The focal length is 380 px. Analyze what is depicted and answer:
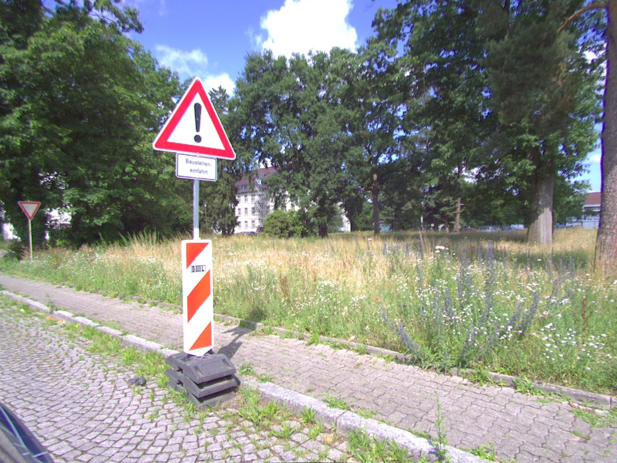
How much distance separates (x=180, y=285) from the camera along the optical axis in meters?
7.44

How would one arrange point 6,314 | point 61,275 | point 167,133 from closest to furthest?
point 167,133
point 6,314
point 61,275

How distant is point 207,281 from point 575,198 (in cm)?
2345

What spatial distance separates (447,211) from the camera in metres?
62.5

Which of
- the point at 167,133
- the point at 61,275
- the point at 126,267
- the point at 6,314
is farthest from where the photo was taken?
the point at 61,275

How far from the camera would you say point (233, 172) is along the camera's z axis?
5413 cm

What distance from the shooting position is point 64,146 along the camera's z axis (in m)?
19.1

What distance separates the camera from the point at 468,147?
25.9 metres

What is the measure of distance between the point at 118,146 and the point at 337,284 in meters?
17.6

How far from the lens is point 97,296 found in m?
8.88

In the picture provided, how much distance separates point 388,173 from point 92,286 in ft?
125

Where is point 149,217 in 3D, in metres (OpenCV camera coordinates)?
(-11.40, -0.97, 27.80)

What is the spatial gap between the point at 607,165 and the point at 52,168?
22.3m

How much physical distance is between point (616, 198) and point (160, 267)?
11.1 m

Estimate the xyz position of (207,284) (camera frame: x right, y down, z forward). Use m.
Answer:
(-1.86, 0.95, 7.09)

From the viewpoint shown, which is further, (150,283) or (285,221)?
(285,221)

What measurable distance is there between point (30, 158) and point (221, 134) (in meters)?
16.6

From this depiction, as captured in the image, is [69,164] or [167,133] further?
[69,164]

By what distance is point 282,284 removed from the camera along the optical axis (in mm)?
7219

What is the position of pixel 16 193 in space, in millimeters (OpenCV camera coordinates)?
(-13446, -1701, 17900)

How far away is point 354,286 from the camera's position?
7.42 m

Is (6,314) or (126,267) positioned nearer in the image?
(6,314)

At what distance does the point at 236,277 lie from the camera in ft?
24.8
